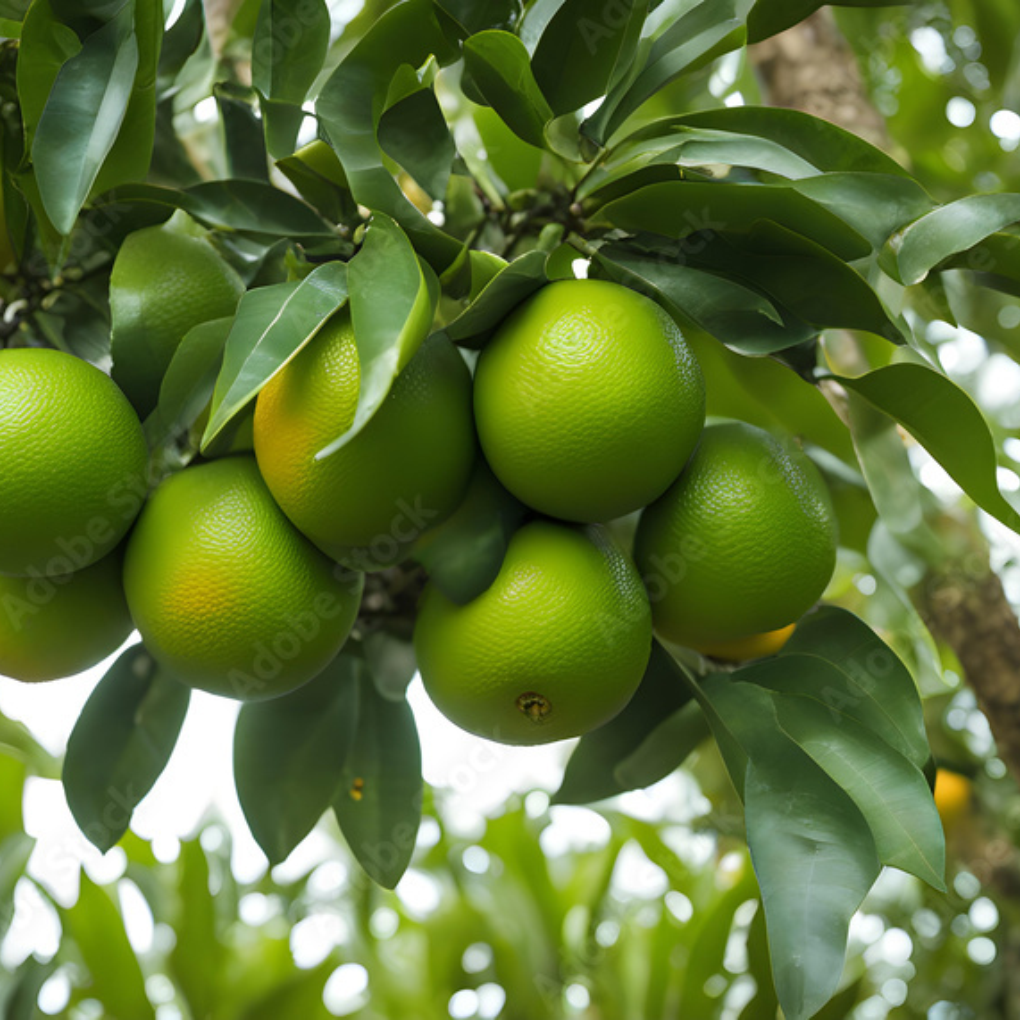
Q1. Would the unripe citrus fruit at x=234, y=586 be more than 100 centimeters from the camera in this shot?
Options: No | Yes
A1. No

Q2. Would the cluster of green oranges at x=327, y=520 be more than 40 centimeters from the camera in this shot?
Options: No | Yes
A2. Yes

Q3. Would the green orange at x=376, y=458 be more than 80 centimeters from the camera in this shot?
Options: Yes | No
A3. No

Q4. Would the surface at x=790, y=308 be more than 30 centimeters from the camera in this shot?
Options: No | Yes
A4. Yes

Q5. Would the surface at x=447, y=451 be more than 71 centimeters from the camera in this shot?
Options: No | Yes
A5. No

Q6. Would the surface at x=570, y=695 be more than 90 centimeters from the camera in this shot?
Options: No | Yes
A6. No

